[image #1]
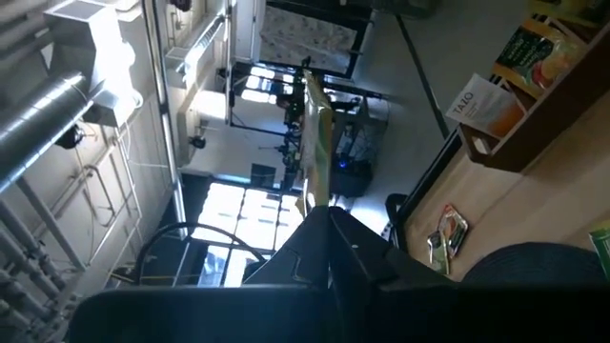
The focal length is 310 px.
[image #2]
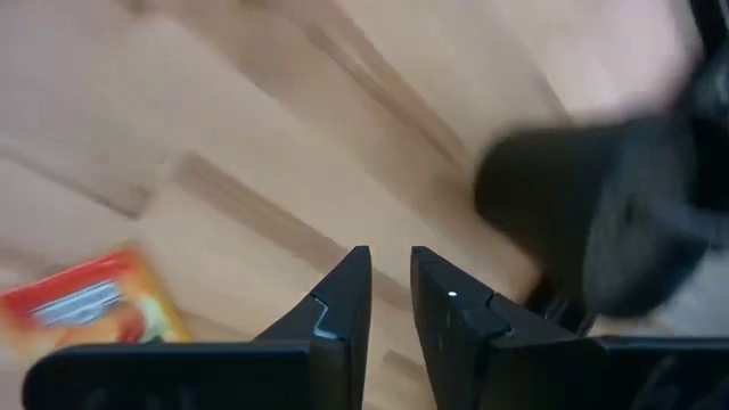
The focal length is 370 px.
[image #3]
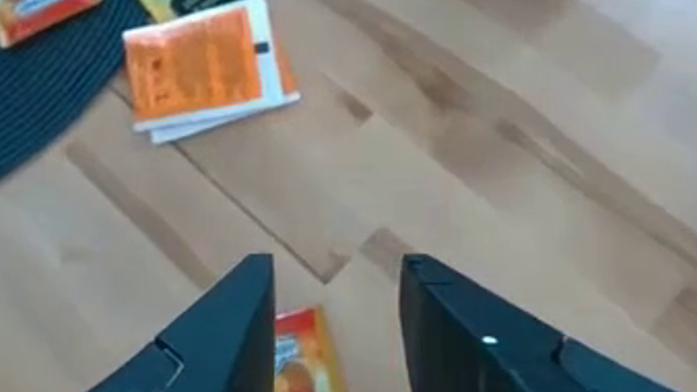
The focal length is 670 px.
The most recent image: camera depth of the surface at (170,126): 1 foot
